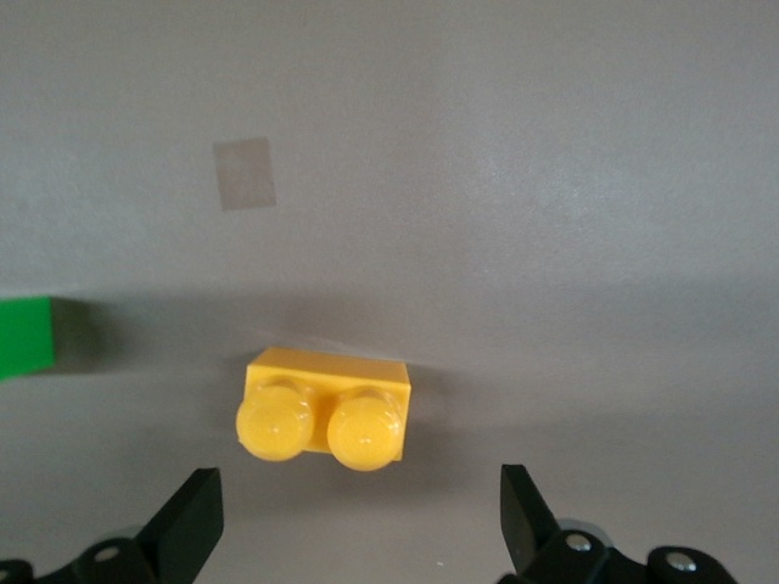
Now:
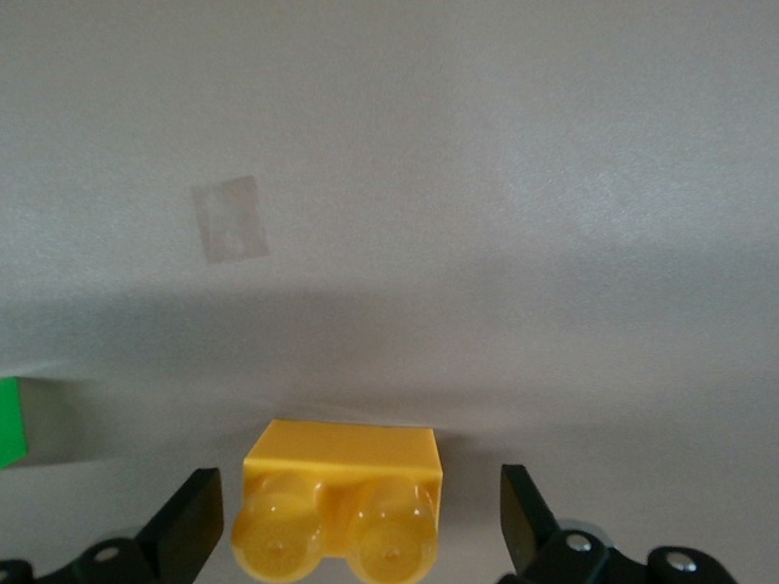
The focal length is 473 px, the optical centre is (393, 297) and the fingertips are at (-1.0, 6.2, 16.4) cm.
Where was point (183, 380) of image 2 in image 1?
[195, 308]
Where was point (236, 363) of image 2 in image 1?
[242, 296]
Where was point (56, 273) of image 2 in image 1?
[90, 208]
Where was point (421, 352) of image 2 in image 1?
[400, 297]
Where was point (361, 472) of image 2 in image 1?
[343, 382]
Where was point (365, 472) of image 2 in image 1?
[347, 382]
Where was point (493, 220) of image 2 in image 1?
[466, 189]
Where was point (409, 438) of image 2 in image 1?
[385, 366]
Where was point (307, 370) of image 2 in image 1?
[302, 306]
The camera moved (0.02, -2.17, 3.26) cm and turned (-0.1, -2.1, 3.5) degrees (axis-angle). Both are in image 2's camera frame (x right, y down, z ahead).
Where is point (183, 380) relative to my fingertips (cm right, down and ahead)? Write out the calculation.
Same point in image 1: (195, 308)
Lens distortion: small
Corrected for the turn = (195, 308) rotated by (0.1, 2.1, -3.5) degrees = (216, 318)
Disparity in y = 318 − 380 = -62 px
Pixels from centre = 318 − 297 = 21 px
Depth = (focal length × move down − pixels from centre × move ahead) ÷ disparity = (473 × (-2.17) − 21 × 3.26) ÷ (-62) = (-1026.41 − 68.46) ÷ (-62) = -1094.87 ÷ (-62) = 17.7 cm
Right of the camera = (x − centre x) × depth ÷ focal length = (183 − 393) × 17.7 ÷ 473 = -7.9 cm
Down from the camera = (y − centre y) × depth ÷ focal length = (380 − 297) × 17.7 ÷ 473 = 3.1 cm
Offset = (right, down, depth) − fingertips = (-7.9, 3.1, 17.7) − (-1.0, 6.2, 16.4) = (-6.9, -3.1, 1.3) cm
Would the fingertips close on that exact spot? no
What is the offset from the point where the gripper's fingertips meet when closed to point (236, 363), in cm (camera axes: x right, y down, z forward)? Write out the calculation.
Same point in image 1: (242, 296)
Lens distortion: small
Corrected for the turn = (242, 296) rotated by (0.1, 2.1, -3.5) degrees = (261, 304)
Disparity in y = 304 − 363 = -59 px
Pixels from centre = 304 − 297 = 7 px
Depth = (focal length × move down − pixels from centre × move ahead) ÷ disparity = (473 × (-2.17) − 7 × 3.26) ÷ (-59) = (-1026.41 − 22.82) ÷ (-59) = -1049.23 ÷ (-59) = 17.8 cm
Right of the camera = (x − centre x) × depth ÷ focal length = (236 − 393) × 17.8 ÷ 473 = -5.9 cm
Down from the camera = (y − centre y) × depth ÷ focal length = (363 − 297) × 17.8 ÷ 473 = 2.5 cm
Offset = (right, down, depth) − fingertips = (-5.9, 2.5, 17.8) − (-1.0, 6.2, 16.4) = (-4.9, -3.7, 1.4) cm
Would the fingertips close on that exact spot? no
